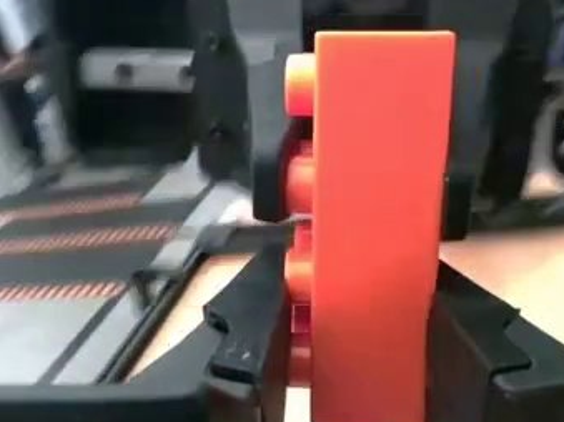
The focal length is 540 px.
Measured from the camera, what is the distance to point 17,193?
160.69 inches

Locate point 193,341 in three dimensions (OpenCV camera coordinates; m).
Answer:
(-0.011, 0.016, 0.067)

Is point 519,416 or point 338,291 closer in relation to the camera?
point 519,416

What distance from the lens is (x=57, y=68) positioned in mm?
158

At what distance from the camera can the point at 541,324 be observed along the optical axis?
52.6 centimetres

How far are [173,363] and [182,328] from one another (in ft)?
1.99

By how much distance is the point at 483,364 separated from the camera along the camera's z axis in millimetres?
66

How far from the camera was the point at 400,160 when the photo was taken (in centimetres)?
7.9

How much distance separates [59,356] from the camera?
2027 mm

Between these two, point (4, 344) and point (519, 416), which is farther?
point (4, 344)

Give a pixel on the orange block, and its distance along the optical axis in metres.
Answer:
(376, 221), 0.082 metres

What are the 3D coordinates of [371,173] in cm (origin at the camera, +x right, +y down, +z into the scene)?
(1.3, -0.6, 8.0)

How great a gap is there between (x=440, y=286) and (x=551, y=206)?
670mm

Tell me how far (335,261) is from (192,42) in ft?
0.34

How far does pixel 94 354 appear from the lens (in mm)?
2002

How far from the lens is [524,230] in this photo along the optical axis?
2.250 ft

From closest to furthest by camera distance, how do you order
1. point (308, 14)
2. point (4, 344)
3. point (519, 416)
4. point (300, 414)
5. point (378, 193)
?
point (519, 416)
point (378, 193)
point (308, 14)
point (300, 414)
point (4, 344)
